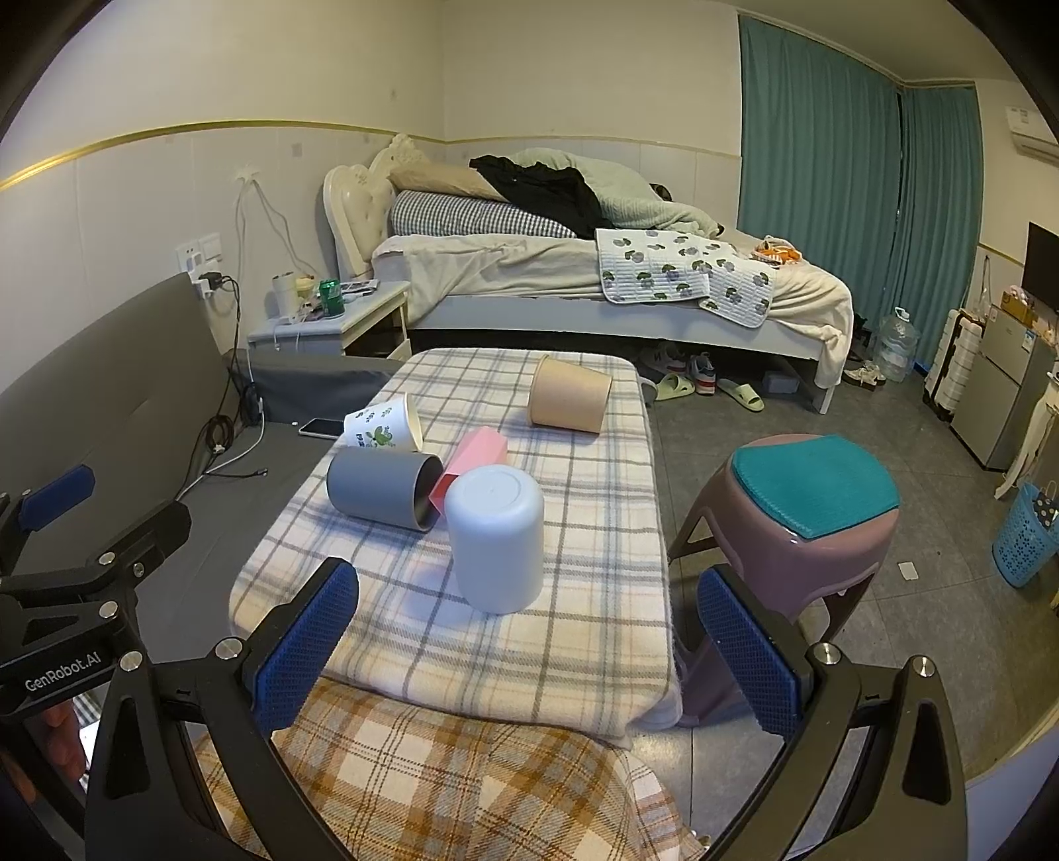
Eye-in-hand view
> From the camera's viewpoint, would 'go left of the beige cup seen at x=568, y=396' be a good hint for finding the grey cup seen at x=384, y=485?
Yes.
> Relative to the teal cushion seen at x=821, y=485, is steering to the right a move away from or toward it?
Toward.
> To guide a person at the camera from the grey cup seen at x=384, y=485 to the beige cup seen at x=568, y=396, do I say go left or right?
Right.
